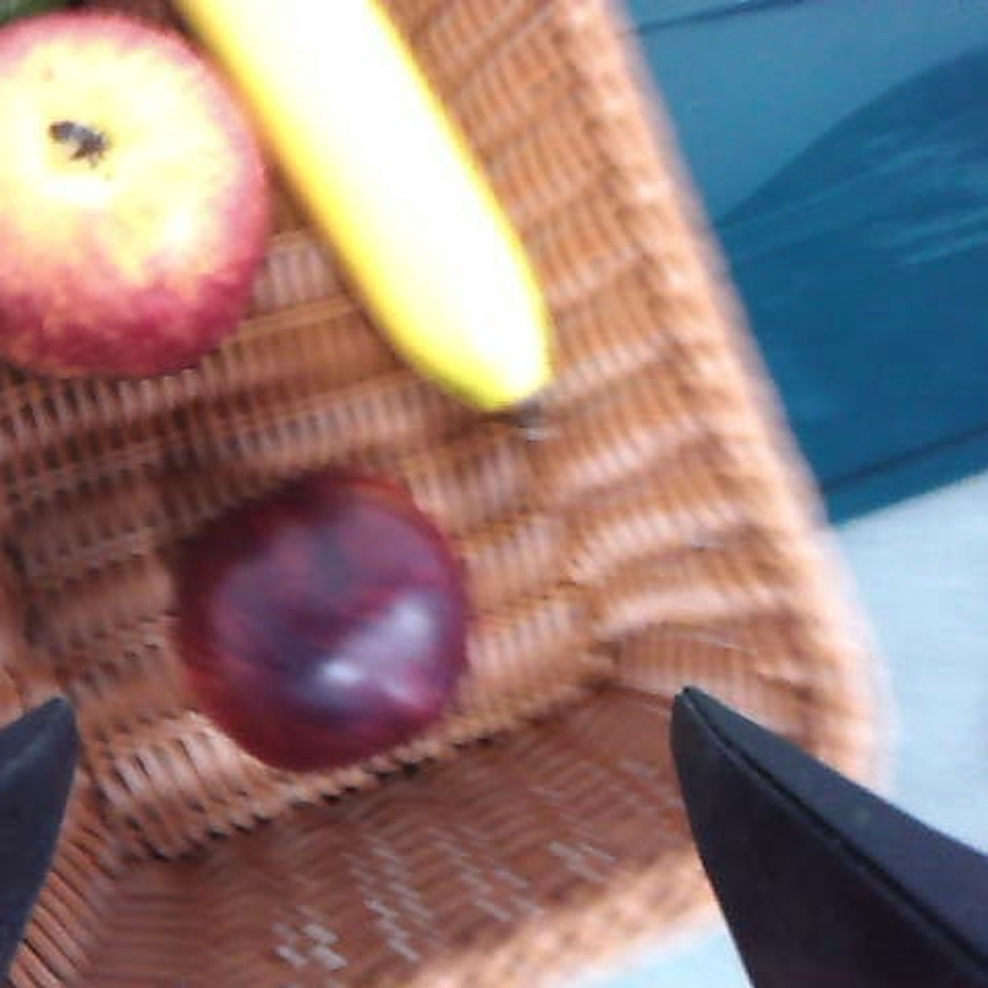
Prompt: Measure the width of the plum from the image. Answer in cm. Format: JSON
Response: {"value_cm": 6.0}

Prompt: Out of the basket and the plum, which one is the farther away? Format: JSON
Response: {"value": "basket"}

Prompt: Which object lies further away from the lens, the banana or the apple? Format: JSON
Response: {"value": "banana"}

